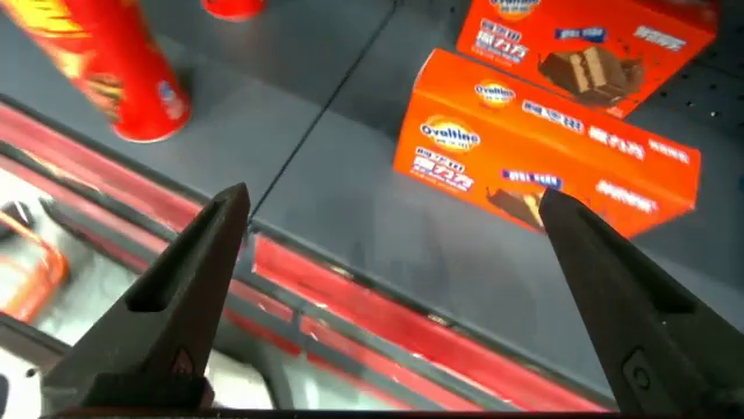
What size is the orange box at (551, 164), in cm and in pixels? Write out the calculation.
Physical size ≈ 17.7 cm
Edges: (408, 107), (678, 215)
Size in the image = sqrt((678 - 408)^2 + (215 - 107)^2) = 291 px
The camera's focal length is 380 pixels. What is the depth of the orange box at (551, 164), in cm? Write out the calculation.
Depth = focal length * physical size / size in the image = 380 * 17.7 / 291 = 23.1 cm
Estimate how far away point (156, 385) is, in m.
0.06
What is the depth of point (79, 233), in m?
1.14
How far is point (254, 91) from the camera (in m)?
0.35
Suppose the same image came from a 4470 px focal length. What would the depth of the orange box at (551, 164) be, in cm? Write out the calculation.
Depth = focal length * physical size / size in the image = 4470 * 17.7 / 291 = 271.9 cm
